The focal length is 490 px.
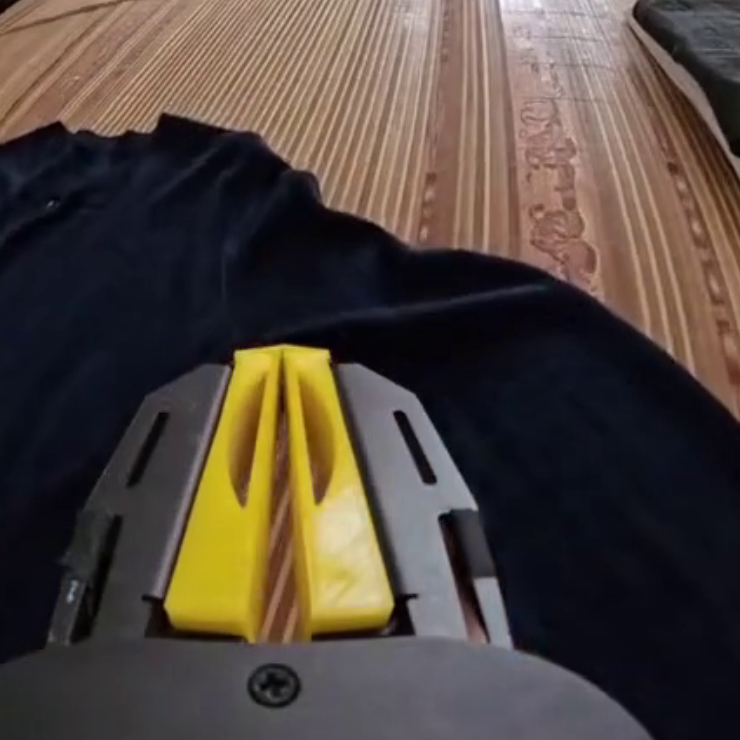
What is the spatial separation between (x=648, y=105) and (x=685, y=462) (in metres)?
0.342

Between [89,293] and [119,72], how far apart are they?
46.0cm

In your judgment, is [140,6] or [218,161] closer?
[218,161]

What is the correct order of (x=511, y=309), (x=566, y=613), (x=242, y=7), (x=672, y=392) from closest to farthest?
1. (x=566, y=613)
2. (x=672, y=392)
3. (x=511, y=309)
4. (x=242, y=7)

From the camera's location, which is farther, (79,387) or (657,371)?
(79,387)

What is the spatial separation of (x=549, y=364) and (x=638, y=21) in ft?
1.426

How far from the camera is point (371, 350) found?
308 mm

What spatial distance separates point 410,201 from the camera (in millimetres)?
381

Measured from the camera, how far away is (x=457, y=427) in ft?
0.888

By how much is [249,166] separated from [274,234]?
99 mm

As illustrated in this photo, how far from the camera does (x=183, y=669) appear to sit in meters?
0.047

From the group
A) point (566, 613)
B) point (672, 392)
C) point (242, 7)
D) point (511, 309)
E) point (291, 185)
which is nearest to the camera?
point (566, 613)

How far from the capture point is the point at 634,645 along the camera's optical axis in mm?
192

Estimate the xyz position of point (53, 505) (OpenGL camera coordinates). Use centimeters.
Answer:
(-20.7, -9.9, -27.9)

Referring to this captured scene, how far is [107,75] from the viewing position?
1.900 ft

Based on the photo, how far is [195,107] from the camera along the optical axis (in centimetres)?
50.0

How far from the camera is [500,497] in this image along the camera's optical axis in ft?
0.797

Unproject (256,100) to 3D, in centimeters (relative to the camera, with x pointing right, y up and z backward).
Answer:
(-12.3, 30.8, -49.1)

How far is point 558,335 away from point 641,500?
10.4cm

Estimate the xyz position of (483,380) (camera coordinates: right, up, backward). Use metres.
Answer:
(0.065, -0.007, -0.280)

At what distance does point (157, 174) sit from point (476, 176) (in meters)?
0.314

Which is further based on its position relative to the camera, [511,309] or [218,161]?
[218,161]

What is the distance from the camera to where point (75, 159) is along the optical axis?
46.9 cm
